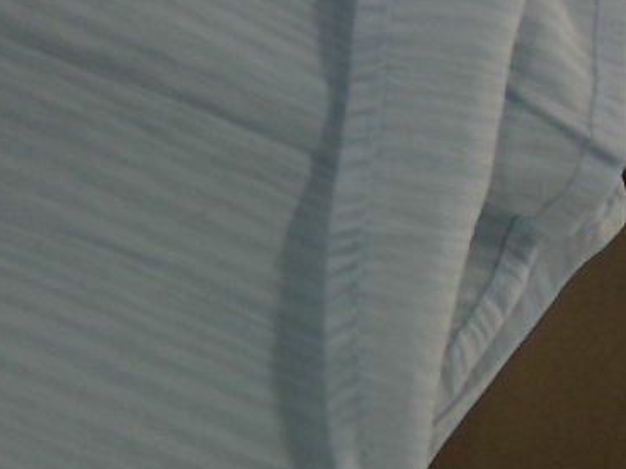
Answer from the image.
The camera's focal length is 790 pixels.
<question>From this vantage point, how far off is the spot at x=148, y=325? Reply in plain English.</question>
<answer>I'd estimate 16.5 cm.</answer>
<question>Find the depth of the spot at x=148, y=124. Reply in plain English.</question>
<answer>16.3 cm from the camera.</answer>
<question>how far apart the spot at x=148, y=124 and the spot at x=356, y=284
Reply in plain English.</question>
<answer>Around 5.5 cm, point to point.</answer>
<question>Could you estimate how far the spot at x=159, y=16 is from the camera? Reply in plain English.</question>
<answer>16.2 cm from the camera.</answer>
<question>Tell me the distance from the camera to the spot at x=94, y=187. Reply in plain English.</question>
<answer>It's about 16.1 cm away.</answer>
